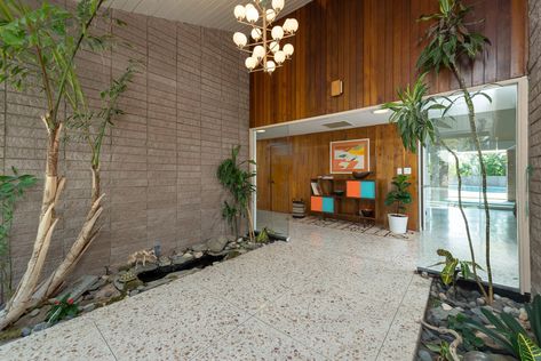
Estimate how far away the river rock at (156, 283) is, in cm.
236.7
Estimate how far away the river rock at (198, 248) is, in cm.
336.1
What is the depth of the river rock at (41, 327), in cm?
167.5
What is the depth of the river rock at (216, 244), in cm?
345.3
